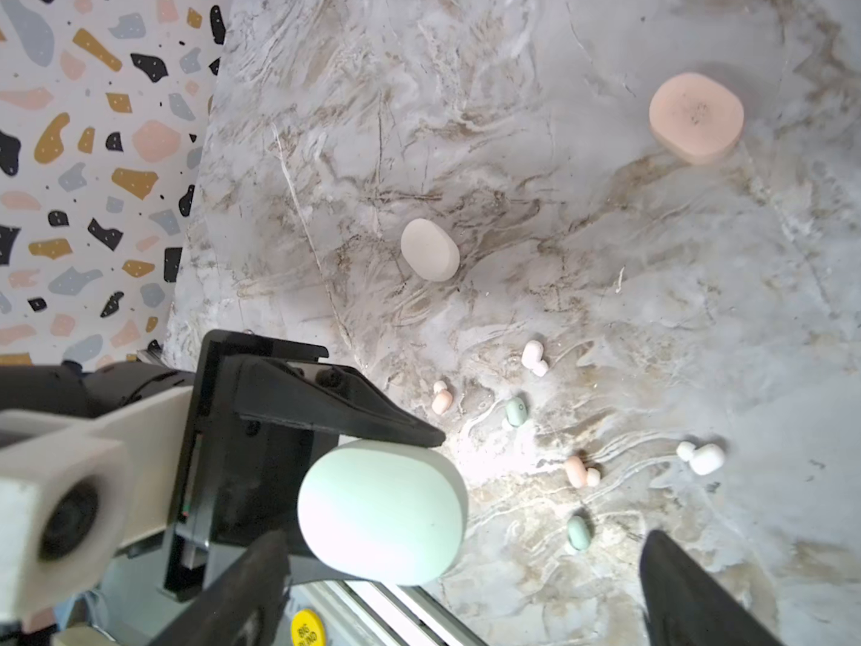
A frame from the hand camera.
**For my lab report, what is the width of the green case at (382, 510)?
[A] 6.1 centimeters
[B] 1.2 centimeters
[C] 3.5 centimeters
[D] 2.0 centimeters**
[A]

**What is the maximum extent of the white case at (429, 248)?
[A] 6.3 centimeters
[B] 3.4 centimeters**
[A]

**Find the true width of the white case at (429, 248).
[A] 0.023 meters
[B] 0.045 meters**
[B]

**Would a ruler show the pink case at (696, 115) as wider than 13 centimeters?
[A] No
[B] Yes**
[A]

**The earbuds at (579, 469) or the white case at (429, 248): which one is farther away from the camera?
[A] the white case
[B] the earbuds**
[A]

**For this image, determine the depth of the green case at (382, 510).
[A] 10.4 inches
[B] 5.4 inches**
[B]

